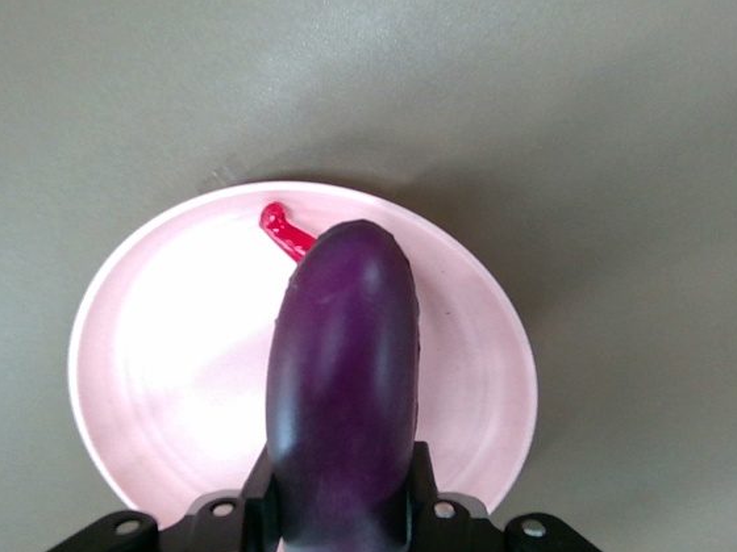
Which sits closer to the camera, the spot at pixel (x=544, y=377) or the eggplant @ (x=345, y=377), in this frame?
the eggplant @ (x=345, y=377)
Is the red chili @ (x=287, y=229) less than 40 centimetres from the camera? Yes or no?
yes
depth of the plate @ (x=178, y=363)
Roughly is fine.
approximately 23 centimetres
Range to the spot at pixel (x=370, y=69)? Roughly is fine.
approximately 20 centimetres
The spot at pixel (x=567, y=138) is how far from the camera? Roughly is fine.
approximately 20 centimetres
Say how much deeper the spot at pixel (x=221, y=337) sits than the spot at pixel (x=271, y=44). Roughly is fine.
approximately 3 centimetres
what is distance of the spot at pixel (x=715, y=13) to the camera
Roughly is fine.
approximately 19 centimetres
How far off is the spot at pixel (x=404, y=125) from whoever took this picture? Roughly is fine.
approximately 20 centimetres
